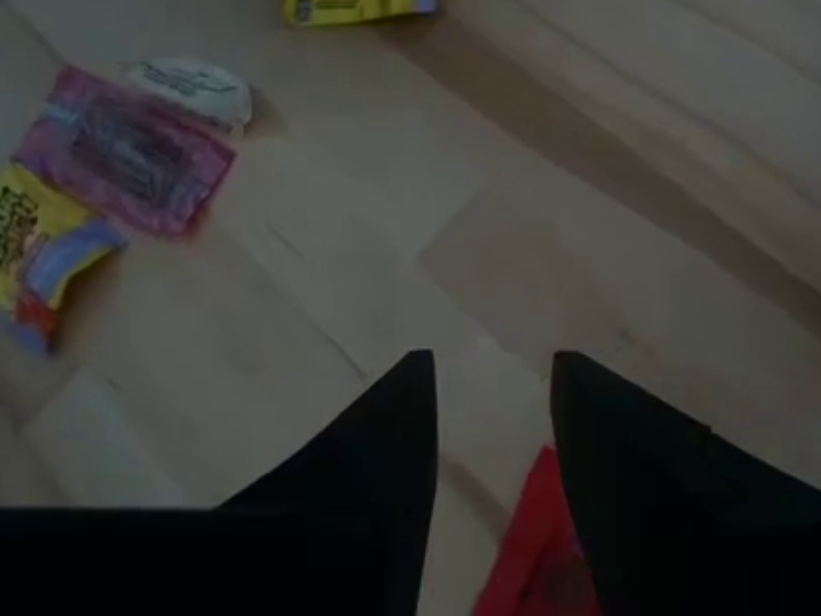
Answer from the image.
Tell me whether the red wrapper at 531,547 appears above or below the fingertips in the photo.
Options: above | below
below
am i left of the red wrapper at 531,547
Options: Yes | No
Yes
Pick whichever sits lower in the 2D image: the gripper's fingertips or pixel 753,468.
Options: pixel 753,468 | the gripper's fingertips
pixel 753,468
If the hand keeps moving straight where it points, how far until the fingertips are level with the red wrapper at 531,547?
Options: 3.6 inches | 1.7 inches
3.6 inches
